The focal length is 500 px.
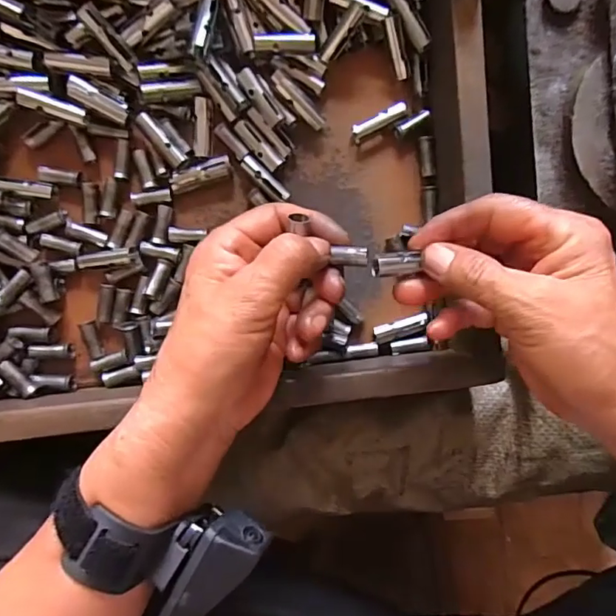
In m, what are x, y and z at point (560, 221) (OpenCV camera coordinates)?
(0.113, -0.038, 0.217)

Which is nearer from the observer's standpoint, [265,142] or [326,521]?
[265,142]

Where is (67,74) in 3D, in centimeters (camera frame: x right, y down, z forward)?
(-14.3, -13.9, 31.1)

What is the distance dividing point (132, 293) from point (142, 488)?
142 millimetres

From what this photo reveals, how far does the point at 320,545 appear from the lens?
2.187 feet

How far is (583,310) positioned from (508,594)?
718mm

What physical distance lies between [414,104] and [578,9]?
4.21 inches

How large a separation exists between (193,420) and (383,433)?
0.521 feet

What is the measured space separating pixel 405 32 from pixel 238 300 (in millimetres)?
214

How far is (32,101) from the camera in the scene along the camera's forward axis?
0.309 metres

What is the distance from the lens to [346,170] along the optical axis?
33.5 centimetres

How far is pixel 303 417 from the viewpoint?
343mm

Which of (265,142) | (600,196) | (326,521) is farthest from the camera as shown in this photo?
(326,521)

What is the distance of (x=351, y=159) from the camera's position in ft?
1.101

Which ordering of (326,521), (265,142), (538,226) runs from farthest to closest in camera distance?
(326,521) → (265,142) → (538,226)

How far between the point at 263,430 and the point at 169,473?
119mm

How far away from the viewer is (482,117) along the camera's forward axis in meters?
0.280

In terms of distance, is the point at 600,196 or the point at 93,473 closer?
the point at 93,473

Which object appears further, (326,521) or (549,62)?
(326,521)

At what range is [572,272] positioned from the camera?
0.687 ft

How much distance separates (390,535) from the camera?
70.0cm

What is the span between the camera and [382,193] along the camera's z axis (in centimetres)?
33.5

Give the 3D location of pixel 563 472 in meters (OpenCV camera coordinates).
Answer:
(0.167, 0.107, 0.312)
